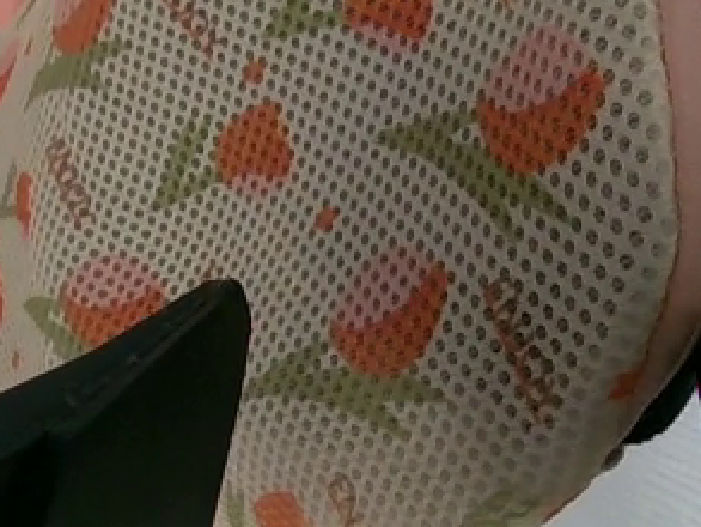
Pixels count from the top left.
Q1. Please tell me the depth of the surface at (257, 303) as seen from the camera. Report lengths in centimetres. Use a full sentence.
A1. From where the picture was taken, the surface at (257, 303) is about 18.6 cm away.

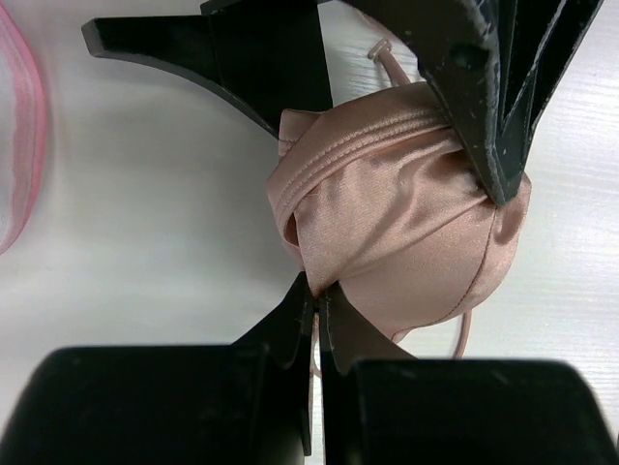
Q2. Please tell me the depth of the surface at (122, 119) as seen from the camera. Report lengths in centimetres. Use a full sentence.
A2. From where the picture was taken, the surface at (122, 119) is about 19.7 cm away.

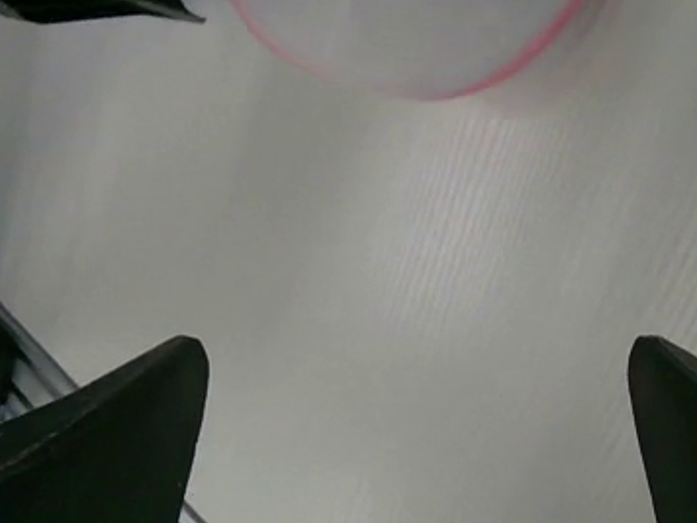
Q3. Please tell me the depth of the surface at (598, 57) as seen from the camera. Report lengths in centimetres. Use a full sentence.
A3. From where the picture was taken, the surface at (598, 57) is about 29.0 cm away.

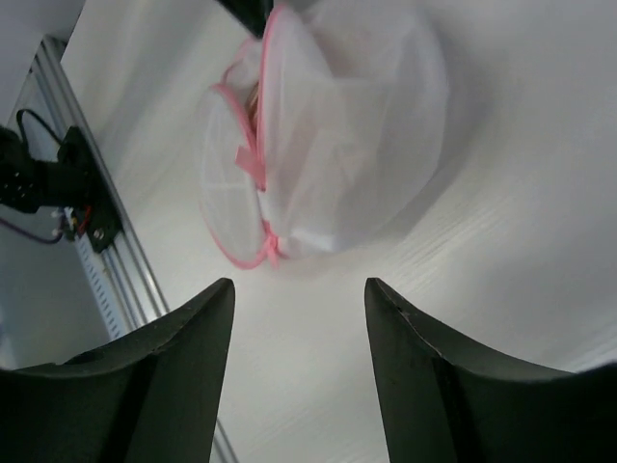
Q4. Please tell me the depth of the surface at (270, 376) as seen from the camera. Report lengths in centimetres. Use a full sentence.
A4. From where the picture was taken, the surface at (270, 376) is about 36.2 cm away.

